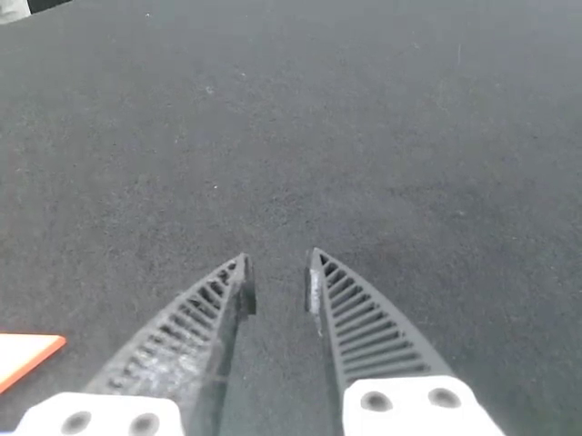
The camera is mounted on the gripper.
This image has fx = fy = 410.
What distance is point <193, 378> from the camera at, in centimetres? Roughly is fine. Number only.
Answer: 8
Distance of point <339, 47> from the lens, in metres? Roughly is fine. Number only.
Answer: 0.30
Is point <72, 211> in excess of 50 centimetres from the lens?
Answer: No.
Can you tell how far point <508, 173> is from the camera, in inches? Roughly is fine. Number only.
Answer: 9
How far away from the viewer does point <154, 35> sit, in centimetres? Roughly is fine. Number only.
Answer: 32
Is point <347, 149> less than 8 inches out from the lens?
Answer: No.
